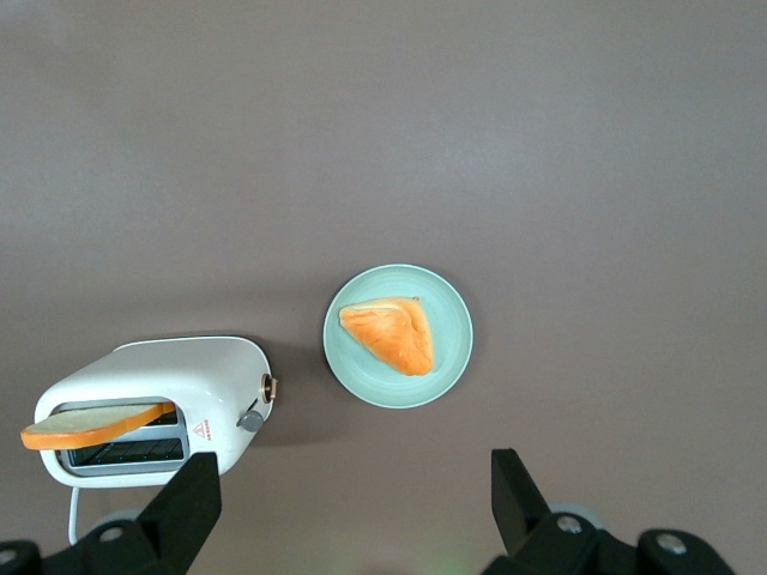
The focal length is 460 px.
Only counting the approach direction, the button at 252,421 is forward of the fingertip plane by 34 centimeters.
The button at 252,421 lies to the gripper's left.
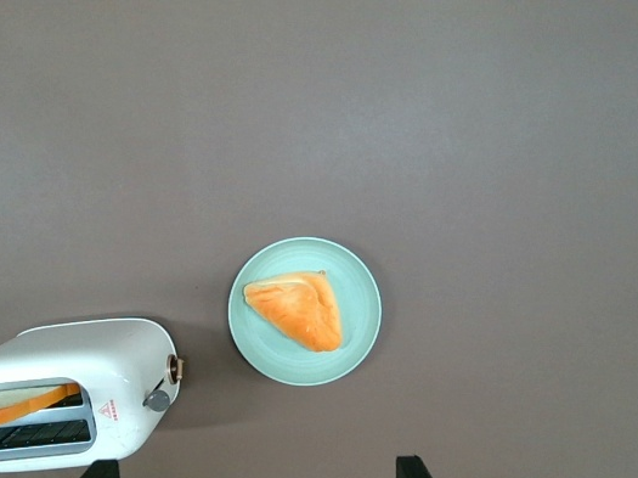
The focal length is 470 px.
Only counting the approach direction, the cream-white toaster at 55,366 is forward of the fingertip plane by 33 centimeters.
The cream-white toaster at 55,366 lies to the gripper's left.
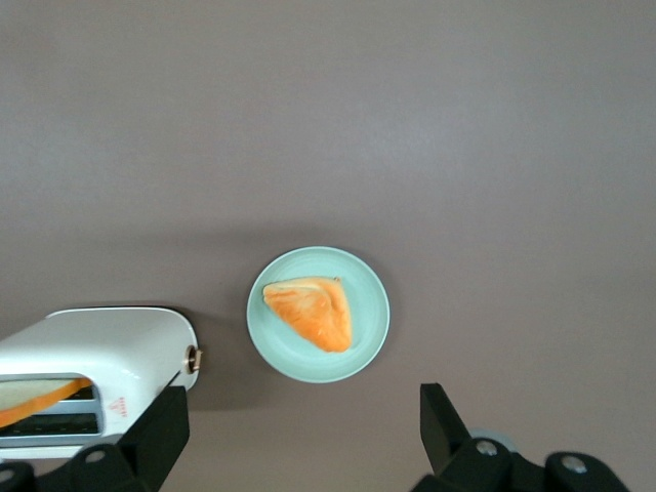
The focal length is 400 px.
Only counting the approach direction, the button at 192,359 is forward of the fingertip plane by 38 centimeters.
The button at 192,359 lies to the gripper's left.
